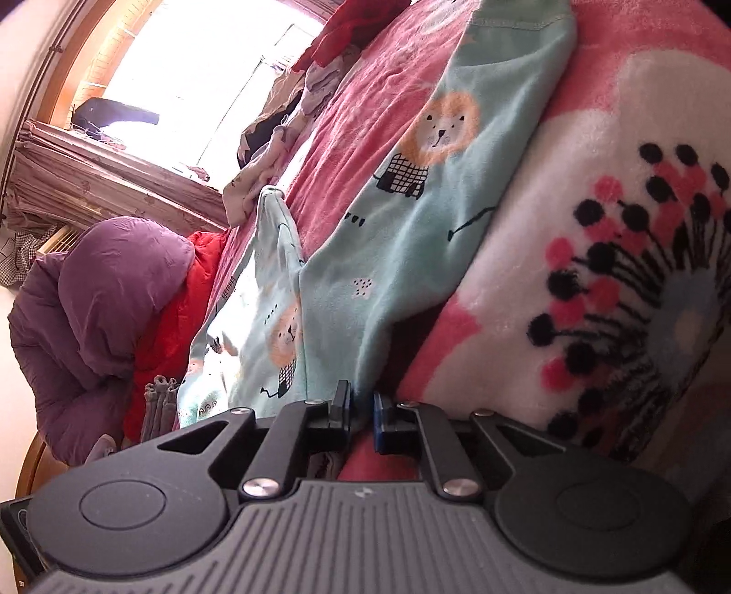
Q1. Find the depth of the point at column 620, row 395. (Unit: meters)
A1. 0.071 meters

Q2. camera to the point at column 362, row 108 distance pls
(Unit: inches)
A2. 13.1 inches

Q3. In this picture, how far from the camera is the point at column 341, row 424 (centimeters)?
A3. 9.2 centimeters

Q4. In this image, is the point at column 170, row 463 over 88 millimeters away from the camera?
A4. no

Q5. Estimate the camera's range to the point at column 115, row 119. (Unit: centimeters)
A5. 199.9 centimeters

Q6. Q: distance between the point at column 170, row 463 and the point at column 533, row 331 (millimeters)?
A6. 98 millimeters

